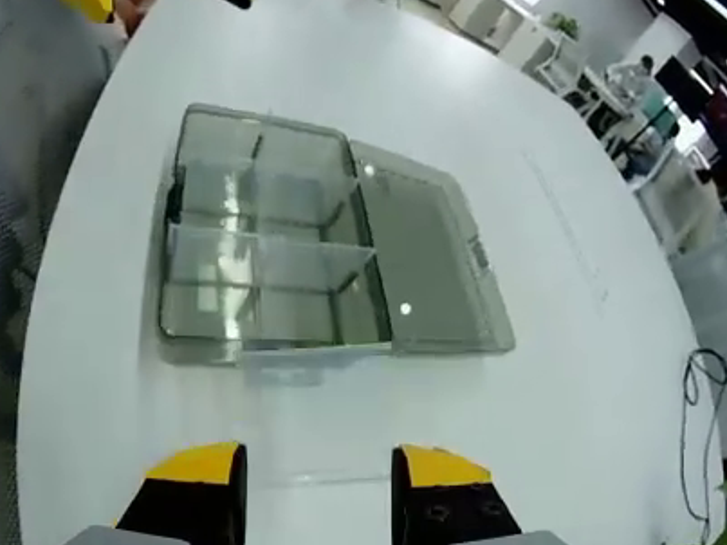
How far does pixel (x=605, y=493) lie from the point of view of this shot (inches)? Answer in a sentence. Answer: From where the picture was taken, pixel (x=605, y=493) is about 11.0in away.
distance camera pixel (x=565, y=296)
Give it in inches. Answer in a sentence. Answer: The camera sees pixel (x=565, y=296) at a depth of 15.5in.
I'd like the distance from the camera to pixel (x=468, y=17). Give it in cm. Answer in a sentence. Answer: The distance from the camera to pixel (x=468, y=17) is 364.0cm.
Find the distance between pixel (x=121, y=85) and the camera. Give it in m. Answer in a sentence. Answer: From the viewpoint of this photo, pixel (x=121, y=85) is 0.259m away.
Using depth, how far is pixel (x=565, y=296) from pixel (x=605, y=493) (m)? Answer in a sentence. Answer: Pixel (x=605, y=493) lies at a distance from pixel (x=565, y=296) of about 0.224m.
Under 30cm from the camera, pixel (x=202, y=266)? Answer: yes
